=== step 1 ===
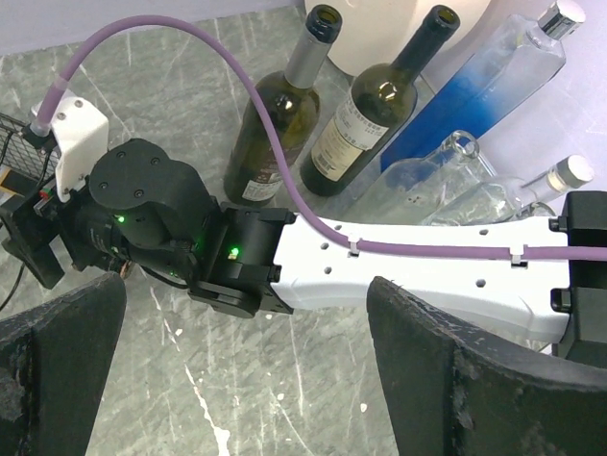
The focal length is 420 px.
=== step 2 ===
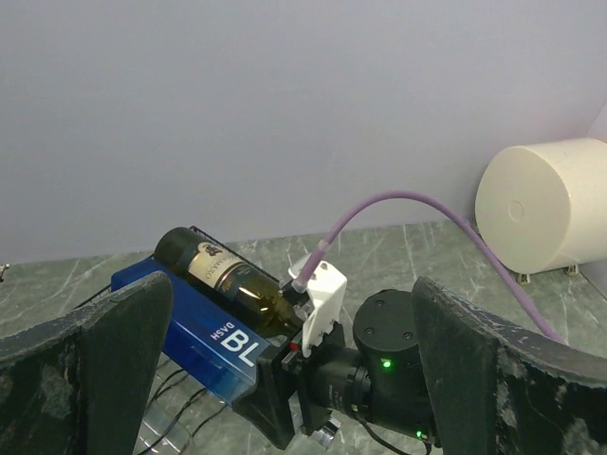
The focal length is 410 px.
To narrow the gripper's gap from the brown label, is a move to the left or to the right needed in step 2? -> left
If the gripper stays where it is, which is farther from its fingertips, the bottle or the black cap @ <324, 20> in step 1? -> the bottle
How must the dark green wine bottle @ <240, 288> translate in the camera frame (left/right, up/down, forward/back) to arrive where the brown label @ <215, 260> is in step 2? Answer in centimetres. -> 3.7 cm left / 3.4 cm up / 2.6 cm forward
